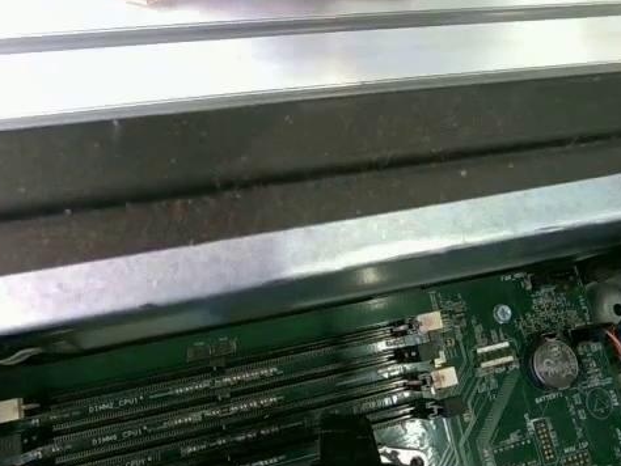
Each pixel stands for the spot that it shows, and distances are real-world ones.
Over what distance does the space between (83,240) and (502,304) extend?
7.84 inches

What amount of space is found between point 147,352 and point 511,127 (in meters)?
0.16

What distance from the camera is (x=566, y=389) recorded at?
21.2 cm

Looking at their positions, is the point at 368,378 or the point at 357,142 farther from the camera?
the point at 368,378

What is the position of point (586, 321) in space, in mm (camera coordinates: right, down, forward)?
(120, 38, 223)

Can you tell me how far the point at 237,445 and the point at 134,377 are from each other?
0.04m

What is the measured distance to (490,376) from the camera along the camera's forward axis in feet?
0.68

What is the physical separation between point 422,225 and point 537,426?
18.7 cm

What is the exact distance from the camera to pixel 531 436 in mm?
204

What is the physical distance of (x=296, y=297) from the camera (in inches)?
7.44

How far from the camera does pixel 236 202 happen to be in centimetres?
5.1

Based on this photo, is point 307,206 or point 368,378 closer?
point 307,206

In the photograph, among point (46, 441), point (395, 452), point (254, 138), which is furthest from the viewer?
point (395, 452)

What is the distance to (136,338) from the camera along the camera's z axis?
18.5 centimetres

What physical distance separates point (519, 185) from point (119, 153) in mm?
43

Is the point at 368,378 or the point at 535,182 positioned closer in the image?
the point at 535,182

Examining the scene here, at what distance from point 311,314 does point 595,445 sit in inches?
5.05

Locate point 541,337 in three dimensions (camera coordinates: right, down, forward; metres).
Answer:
(0.095, 0.043, 0.213)

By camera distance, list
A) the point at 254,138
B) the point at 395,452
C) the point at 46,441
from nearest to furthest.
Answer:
the point at 254,138 → the point at 46,441 → the point at 395,452

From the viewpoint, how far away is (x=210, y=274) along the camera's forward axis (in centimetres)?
5.0

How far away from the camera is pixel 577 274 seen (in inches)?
8.95

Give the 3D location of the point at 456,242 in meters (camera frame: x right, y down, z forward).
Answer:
(0.016, 0.001, 0.056)

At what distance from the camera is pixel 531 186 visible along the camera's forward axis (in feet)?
0.19
